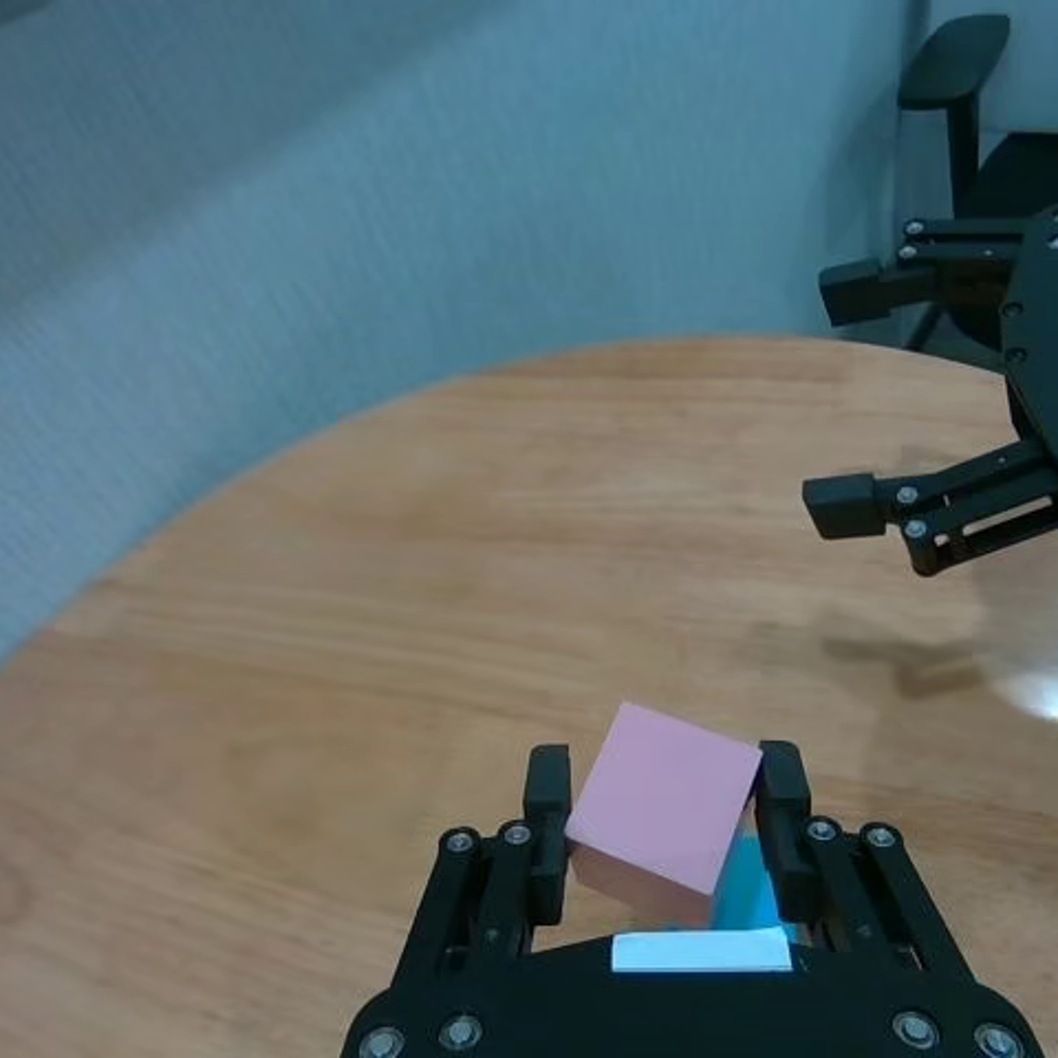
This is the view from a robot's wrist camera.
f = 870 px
- In the real world, how wide is the pink block?
- about 2.9 cm
- how far away is the dark chair from the camera in this shot
- about 97.0 cm
